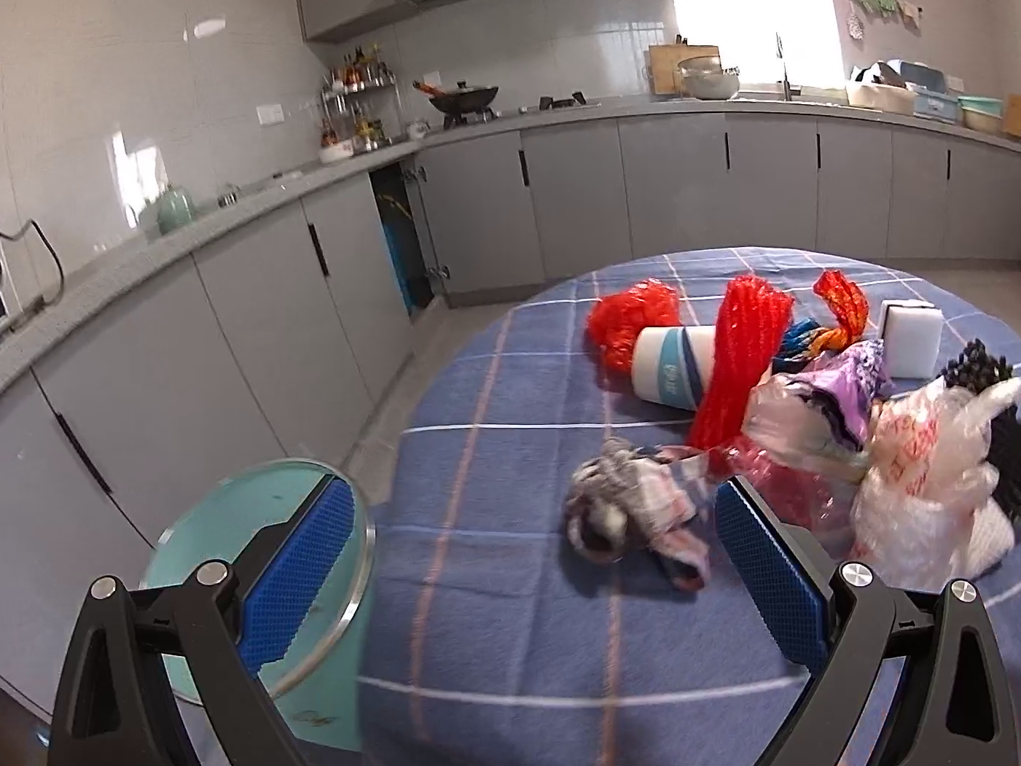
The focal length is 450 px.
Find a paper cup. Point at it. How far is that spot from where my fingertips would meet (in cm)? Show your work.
Where the fingertips would meet: pixel (530, 472), depth ≈ 13.1 cm
Paper cup: pixel (669, 372), depth ≈ 28.5 cm
Forward = object depth - fingertip depth = 28.5 - 13.1 = 15.4 cm
Right of the fingertips ≈ 9.0 cm
Down from the fingertips ≈ -2.4 cm
Total distance = √(forward² + right² + down²) = √(15.4² + 9.0² + (-2.4)²) = 18.0 cm
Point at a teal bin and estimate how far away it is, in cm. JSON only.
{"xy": [221, 532], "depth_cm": 31.1}
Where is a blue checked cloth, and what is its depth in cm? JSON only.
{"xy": [501, 649], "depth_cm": 16.8}
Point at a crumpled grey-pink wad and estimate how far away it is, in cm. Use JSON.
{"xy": [625, 518], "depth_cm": 18.3}
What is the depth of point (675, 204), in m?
1.715
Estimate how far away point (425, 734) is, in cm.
14.2
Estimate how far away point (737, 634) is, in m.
0.154
